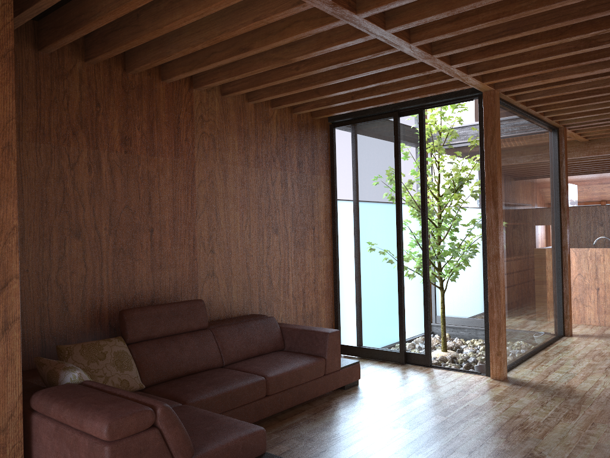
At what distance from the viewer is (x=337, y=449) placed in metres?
2.91

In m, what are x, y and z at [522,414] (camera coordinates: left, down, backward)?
(-1.34, 1.17, -3.40)

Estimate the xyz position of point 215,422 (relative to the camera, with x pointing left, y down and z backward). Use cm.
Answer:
(46, 90, -249)

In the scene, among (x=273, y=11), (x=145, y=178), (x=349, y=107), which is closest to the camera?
(x=273, y=11)

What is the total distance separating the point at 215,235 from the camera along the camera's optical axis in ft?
13.3

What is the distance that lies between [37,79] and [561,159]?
5.14 meters

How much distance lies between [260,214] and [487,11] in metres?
2.37

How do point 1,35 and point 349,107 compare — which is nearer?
point 1,35

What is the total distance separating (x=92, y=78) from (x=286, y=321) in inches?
98.1

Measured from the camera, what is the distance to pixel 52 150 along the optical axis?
3.11 meters

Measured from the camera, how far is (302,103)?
4.72m

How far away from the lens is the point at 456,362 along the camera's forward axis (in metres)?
5.32

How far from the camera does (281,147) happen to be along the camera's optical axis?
467cm

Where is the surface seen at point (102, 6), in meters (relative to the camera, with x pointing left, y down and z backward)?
(1.05, -1.12, -2.62)

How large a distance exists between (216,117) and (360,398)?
93.5 inches

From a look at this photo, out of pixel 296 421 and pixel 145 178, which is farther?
pixel 145 178

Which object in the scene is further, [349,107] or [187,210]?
[349,107]

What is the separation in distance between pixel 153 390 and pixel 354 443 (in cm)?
120

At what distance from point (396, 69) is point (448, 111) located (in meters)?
3.09

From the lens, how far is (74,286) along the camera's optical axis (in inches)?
126

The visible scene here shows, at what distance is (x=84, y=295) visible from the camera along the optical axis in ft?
10.6

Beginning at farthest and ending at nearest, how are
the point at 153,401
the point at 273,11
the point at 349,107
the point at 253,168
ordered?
the point at 349,107, the point at 253,168, the point at 273,11, the point at 153,401

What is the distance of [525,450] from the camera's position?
2837mm
